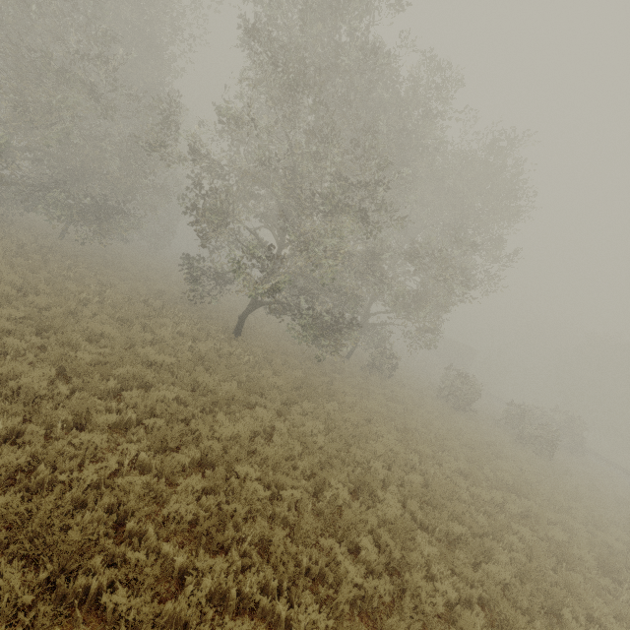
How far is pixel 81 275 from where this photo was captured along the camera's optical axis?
667 inches

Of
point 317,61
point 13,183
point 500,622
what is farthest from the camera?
point 13,183

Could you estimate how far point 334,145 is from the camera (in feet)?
38.5

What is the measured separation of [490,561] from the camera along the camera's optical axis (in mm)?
7742

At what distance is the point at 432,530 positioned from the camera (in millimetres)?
8047

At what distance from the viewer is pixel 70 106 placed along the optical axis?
1384cm

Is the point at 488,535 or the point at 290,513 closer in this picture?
the point at 290,513

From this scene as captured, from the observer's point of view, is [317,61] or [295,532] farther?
[317,61]

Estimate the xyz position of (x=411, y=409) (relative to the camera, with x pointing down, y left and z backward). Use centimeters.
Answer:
(542, -553, -1797)

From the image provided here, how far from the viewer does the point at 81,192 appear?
19906 millimetres

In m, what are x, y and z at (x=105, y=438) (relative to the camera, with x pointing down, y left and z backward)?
(2.33, 3.95, -5.94)

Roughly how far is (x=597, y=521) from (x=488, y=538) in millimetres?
8087

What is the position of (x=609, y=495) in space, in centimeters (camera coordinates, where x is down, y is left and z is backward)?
(1042, -1701, -1817)

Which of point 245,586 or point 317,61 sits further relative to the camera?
point 317,61

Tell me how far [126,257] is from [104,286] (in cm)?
1371

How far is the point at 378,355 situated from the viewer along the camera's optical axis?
2325 cm

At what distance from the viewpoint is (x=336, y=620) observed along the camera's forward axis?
4.93m

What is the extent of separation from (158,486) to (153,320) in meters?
8.79

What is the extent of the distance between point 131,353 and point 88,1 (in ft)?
52.8

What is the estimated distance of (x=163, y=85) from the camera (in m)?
21.5

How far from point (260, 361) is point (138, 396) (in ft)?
25.3

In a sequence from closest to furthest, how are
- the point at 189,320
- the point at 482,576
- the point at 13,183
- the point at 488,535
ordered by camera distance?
the point at 482,576 < the point at 488,535 < the point at 189,320 < the point at 13,183

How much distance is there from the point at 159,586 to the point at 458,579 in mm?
5756
